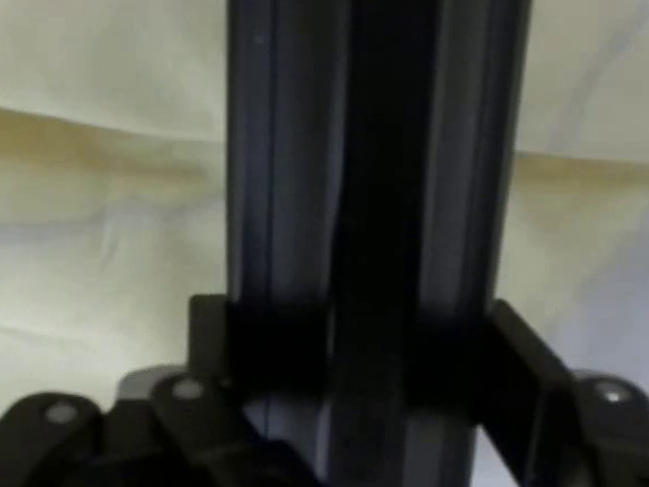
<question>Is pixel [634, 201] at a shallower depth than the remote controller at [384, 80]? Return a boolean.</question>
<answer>false</answer>
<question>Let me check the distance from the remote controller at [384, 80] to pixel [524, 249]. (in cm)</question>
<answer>roughly 10.2 centimetres</answer>
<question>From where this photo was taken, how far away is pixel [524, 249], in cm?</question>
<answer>21.9 centimetres.</answer>
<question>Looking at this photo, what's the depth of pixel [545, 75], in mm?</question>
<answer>It's about 200 millimetres away.</answer>
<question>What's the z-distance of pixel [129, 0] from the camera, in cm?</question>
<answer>About 17.4 centimetres from the camera.</answer>
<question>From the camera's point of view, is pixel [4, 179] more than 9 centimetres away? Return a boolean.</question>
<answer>true</answer>
